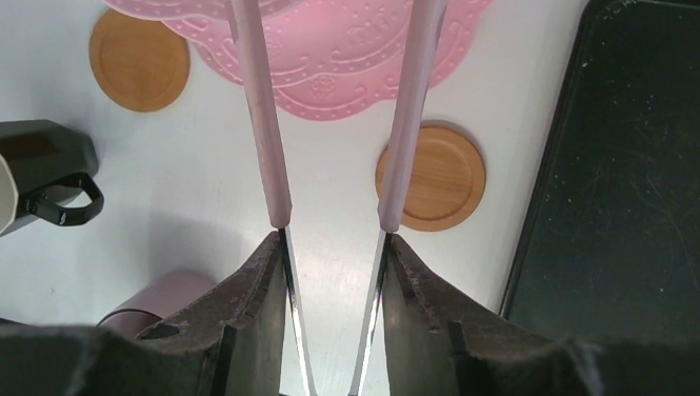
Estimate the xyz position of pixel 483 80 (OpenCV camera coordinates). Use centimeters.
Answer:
(10.5, -9.2, 35.6)

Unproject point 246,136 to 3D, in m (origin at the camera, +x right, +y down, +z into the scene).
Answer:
(-0.089, -0.053, 0.390)

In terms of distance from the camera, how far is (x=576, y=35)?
33.9 cm

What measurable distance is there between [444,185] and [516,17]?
14.0 cm

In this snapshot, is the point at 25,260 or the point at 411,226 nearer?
the point at 411,226

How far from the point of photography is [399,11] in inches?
9.40

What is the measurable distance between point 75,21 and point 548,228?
0.439 metres

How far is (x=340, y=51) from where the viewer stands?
25.2cm

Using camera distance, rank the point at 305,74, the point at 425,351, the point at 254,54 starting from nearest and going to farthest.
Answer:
the point at 425,351, the point at 254,54, the point at 305,74

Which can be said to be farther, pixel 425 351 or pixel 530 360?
pixel 425 351

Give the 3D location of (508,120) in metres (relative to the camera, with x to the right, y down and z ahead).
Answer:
(0.126, -0.062, 0.362)

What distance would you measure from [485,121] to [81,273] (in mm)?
411

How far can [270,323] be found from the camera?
10.1 cm

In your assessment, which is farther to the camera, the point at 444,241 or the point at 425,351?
the point at 444,241

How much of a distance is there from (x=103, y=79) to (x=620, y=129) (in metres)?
0.428

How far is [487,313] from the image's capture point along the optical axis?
0.085 meters

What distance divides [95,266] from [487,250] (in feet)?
1.233

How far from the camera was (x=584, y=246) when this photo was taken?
38.3cm

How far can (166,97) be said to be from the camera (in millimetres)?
384

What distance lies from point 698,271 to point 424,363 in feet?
1.332

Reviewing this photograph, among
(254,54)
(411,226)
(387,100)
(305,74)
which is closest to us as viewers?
(254,54)

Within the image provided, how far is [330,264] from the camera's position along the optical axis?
41.5 cm

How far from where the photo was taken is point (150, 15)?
0.157m
